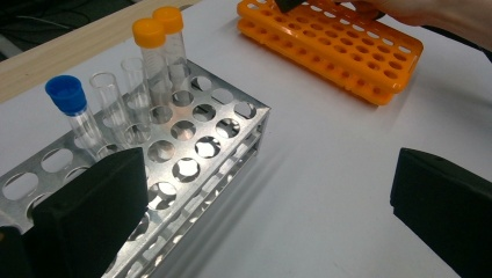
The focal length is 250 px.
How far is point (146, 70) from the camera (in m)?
0.193
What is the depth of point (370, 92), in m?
0.318
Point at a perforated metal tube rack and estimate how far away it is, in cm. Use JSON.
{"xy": [200, 144], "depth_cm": 18.6}
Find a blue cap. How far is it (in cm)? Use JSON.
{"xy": [64, 85], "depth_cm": 13.3}
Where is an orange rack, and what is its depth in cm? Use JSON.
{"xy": [353, 49], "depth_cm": 31.9}
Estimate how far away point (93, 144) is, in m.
0.172
